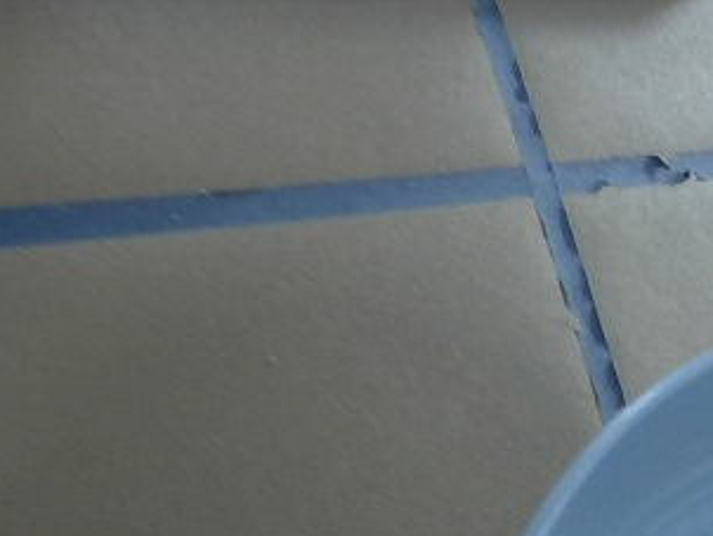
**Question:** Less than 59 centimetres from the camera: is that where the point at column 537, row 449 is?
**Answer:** yep

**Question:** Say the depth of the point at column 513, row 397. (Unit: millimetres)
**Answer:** roughly 293 millimetres

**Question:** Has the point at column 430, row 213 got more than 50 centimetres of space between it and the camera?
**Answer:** nope

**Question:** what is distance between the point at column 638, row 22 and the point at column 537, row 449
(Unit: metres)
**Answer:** roughly 0.157 metres

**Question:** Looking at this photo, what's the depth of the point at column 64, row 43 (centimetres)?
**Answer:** roughly 26.9 centimetres

